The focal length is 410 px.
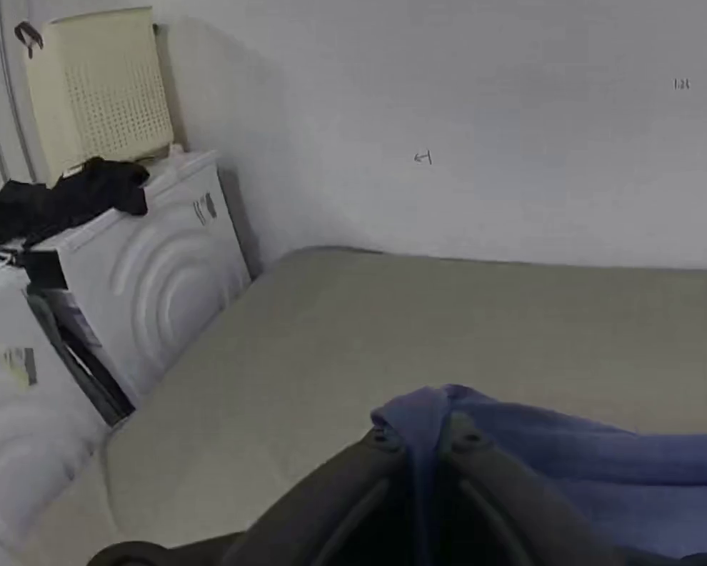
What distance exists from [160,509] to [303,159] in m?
0.944

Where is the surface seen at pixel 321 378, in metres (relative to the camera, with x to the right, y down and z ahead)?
(-0.064, 0.183, 0.769)

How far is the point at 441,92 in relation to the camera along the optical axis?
2.893ft

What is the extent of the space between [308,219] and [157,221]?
46.9cm

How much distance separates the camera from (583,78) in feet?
2.368

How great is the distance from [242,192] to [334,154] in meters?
0.387

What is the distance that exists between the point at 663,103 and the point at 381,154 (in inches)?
28.47

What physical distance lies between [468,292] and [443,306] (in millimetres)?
76

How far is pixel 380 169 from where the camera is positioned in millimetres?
1063

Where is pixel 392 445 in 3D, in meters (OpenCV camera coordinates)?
(0.009, 0.041, 0.096)

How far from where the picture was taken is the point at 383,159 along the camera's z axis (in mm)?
1041

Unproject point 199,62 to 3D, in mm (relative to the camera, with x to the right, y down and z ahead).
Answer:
(-511, -667, 1102)

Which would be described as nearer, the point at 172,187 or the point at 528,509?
the point at 528,509

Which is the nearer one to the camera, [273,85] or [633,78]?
[633,78]

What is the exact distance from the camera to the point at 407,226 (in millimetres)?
1123

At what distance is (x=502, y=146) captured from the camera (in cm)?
89.1

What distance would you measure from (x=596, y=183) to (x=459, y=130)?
0.366 metres

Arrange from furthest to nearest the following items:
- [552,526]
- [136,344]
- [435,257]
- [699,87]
[435,257] > [136,344] > [699,87] > [552,526]

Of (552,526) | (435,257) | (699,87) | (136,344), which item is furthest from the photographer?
(435,257)

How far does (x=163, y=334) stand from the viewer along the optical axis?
99.7cm

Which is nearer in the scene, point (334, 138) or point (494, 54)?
point (494, 54)

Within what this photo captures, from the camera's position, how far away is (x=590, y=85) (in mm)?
722

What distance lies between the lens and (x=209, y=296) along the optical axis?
115.3 centimetres
